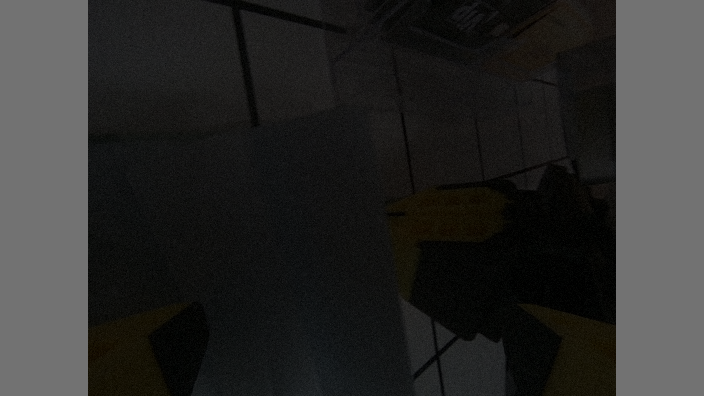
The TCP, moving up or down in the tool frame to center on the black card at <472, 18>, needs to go eight centimetres up.
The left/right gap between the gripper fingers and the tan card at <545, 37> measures thirteen centimetres to the right.
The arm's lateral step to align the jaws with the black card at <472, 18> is six centimetres to the right.
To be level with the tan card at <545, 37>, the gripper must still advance seventeen centimetres.
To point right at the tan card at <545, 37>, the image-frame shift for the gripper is up.
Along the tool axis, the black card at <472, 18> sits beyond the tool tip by twelve centimetres.
